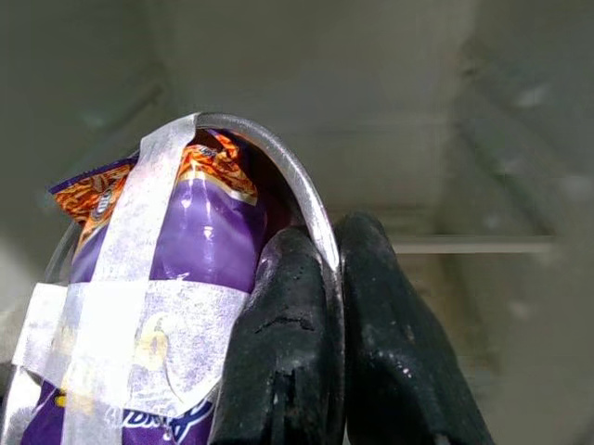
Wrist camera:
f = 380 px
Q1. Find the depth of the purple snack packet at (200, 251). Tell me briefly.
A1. 4.3 in or so.

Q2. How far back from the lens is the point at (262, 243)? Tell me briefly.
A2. The camera is 4.7 in from the point at (262, 243).

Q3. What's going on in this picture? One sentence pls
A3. A black two-fingered gripper is pinching the rim of a round metal container that holds a shiny purple and orange packet with strips of whitish tape across it.

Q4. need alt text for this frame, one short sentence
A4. Black gripper fingers grasp the rim of a metal container with a taped purple packet inside.

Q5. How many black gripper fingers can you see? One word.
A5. Two

